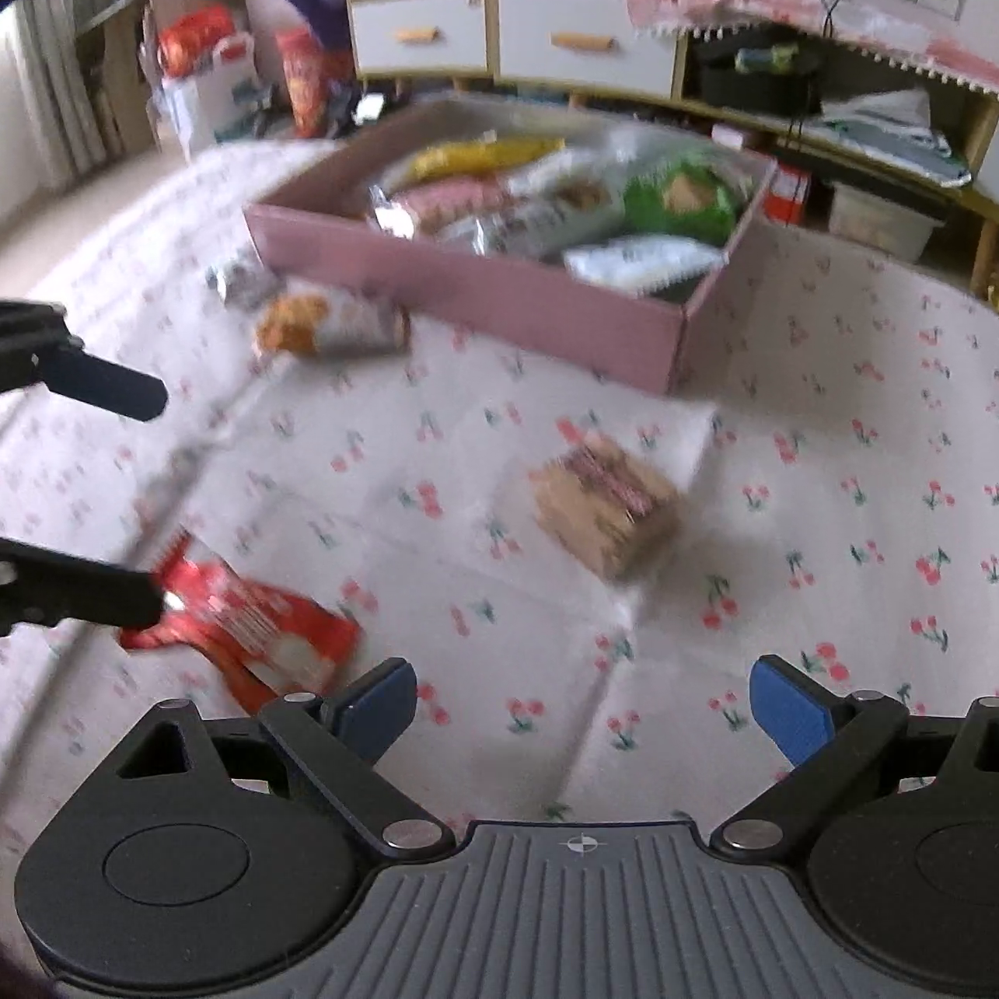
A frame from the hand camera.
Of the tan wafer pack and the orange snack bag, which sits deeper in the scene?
That's the orange snack bag.
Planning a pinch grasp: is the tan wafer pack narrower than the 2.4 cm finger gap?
nope
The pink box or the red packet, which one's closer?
The red packet, it seems.
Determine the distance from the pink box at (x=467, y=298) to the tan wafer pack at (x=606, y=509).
Estimated: 12.1 cm.
